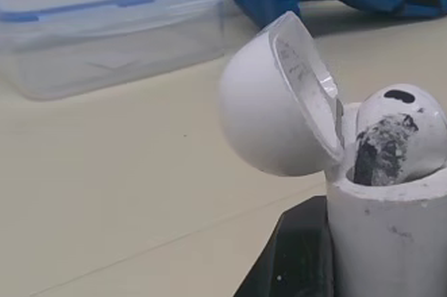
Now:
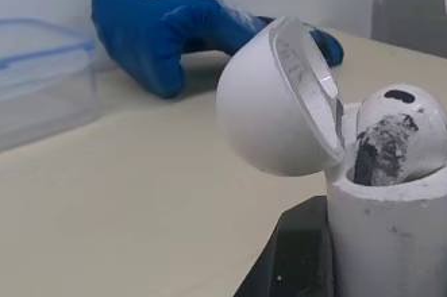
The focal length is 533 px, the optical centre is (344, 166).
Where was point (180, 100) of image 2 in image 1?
hidden
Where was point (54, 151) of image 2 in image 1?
[188, 80]
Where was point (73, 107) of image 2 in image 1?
[204, 43]
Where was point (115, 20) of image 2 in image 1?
out of view
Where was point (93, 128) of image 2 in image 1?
[220, 63]
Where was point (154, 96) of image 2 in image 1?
hidden
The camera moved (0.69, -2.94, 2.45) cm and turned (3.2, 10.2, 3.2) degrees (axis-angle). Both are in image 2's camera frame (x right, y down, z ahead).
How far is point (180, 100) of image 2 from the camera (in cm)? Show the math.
In image 1: hidden, so can't triangulate
Depth ≈ 54.5 cm
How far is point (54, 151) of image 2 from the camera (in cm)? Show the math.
In image 1: (188, 80)
Lens distortion: small
With the camera's turn undone = (188, 80) rotated by (-3.2, -10.2, -3.2) degrees = (76, 117)
Parallax in y = 117 − 151 = -34 px
Pixels from centre = 117 − 166 = -49 px
Depth = (focal length × move down − pixels from centre × move ahead) ÷ parallax = (533 × (-2.94) − (-49) × 2.45) ÷ (-34) = (-1567.02 − (-120.05)) ÷ (-34) = -1446.97 ÷ (-34) = 42.6 cm
